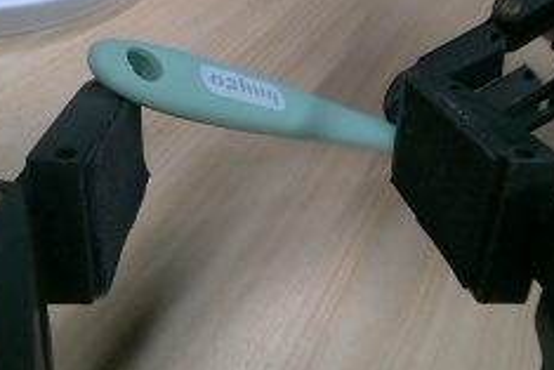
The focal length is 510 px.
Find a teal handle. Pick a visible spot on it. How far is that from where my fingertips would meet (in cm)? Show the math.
Where the fingertips would meet: at (283, 120), depth ~ 11.2 cm
Teal handle: at (187, 86), depth ~ 8.9 cm
Ahead = object depth - fingertip depth = 8.9 - 11.2 = -2.3 cm
Right of the fingertips ~ -1.9 cm
Down from the fingertips ~ -0.6 cm
Straight-line distance = sqrt(ahead**2 + right**2 + down**2) = sqrt((-2.3)**2 + (-1.9)**2 + (-0.6)**2) = 3.0 cm
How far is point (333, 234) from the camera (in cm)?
16.6
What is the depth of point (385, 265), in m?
0.17
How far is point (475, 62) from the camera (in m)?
0.15
